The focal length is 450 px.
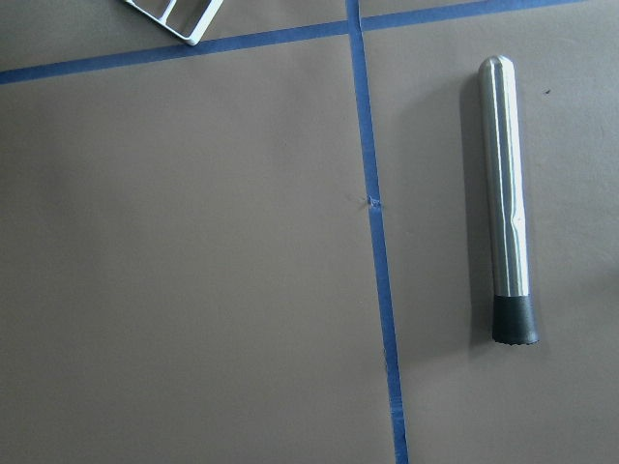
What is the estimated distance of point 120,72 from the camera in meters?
0.35

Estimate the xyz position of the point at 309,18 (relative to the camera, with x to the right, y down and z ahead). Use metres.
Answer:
(-0.001, -0.162, 0.338)

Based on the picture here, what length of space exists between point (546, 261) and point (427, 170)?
4.53 inches

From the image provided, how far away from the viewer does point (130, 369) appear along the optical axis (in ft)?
1.21

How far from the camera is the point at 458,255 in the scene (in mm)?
347

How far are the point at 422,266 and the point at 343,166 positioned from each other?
98mm

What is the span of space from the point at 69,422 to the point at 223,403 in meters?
0.13

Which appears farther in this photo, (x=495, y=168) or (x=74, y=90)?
(x=74, y=90)

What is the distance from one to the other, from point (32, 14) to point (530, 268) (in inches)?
17.02

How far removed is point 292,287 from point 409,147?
141 millimetres

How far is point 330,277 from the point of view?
354mm

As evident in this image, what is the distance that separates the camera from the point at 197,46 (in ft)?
1.13

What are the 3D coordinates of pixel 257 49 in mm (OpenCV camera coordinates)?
(-40, -141, 342)

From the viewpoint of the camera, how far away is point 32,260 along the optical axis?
1.194 feet

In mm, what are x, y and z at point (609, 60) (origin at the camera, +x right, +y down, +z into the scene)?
(221, -129, 330)

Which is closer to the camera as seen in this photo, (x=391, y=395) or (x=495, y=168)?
(x=495, y=168)

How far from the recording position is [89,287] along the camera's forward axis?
1.193ft

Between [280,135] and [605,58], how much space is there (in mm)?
247

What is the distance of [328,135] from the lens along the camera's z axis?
345mm

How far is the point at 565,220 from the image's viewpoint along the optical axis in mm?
341

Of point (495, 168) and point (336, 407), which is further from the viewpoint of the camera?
point (336, 407)
